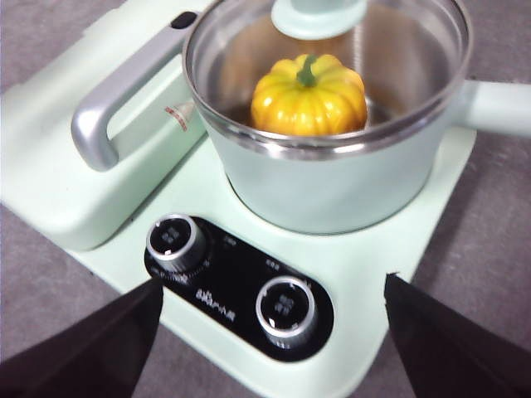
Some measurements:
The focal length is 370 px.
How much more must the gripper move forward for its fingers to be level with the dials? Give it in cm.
Roughly 7.2 centimetres.
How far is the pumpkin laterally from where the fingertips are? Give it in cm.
Something like 2.3 centimetres to the right.
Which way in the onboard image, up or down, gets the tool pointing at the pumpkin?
Up, toward the pumpkin.
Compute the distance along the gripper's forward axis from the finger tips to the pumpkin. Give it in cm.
Approx. 14.0 centimetres.
